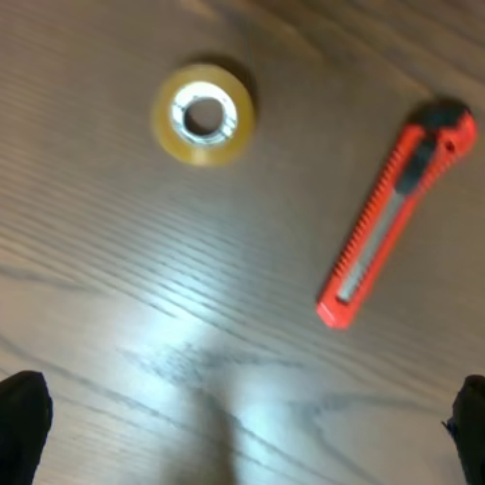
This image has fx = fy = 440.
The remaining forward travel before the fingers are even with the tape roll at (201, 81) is 18.3 cm.
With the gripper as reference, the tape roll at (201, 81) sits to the left.
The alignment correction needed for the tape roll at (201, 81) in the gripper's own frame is 2.6 cm left and 4.7 cm up.
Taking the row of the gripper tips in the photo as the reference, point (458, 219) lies above it.
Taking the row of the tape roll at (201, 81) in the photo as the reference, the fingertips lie below it.
